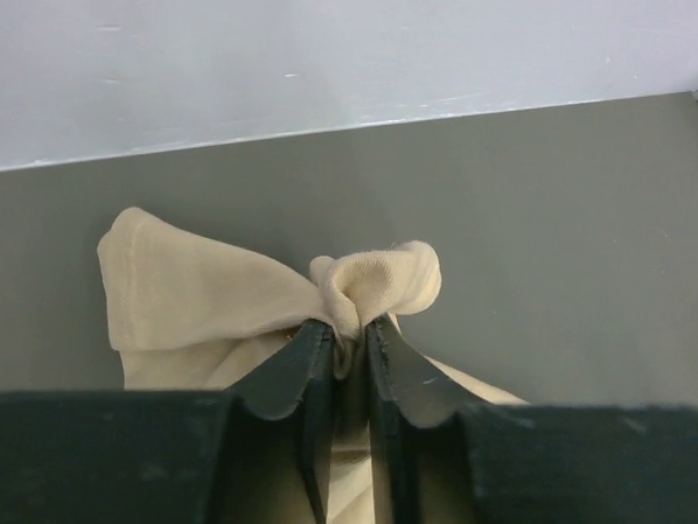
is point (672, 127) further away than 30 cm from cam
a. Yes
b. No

a

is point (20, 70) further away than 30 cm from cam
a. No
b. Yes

a

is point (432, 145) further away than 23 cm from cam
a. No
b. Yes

b

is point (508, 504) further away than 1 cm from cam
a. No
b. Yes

b

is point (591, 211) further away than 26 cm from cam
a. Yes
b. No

a

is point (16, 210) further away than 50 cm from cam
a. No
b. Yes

a

